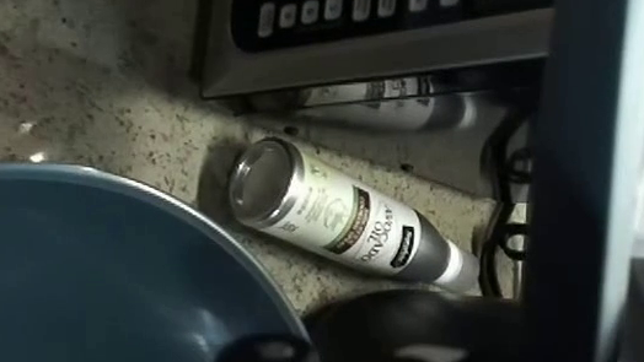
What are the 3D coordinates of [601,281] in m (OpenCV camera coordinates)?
(0.042, 0.015, 0.130)

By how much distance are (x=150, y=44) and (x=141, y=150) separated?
0.06 metres

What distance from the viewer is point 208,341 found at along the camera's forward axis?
1.322ft

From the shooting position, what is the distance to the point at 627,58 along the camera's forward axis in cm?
13.3

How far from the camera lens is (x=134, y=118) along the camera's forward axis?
479 mm

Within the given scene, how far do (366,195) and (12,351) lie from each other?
0.22 metres

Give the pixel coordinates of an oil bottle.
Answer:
(354,215)

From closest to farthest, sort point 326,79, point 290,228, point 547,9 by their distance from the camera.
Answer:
point 547,9, point 326,79, point 290,228

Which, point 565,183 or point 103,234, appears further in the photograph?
point 103,234

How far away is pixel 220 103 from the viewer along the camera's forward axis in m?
0.51

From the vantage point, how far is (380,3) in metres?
0.40

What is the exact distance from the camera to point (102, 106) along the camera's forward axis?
466mm

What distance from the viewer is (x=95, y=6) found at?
1.531ft

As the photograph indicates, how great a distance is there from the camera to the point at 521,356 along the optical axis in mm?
131

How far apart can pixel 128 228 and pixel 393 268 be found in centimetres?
25.1

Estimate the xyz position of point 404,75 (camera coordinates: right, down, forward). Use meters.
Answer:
(0.036, -0.045, 0.388)

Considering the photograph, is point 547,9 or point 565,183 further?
point 547,9

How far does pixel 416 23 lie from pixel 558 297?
26.7 cm
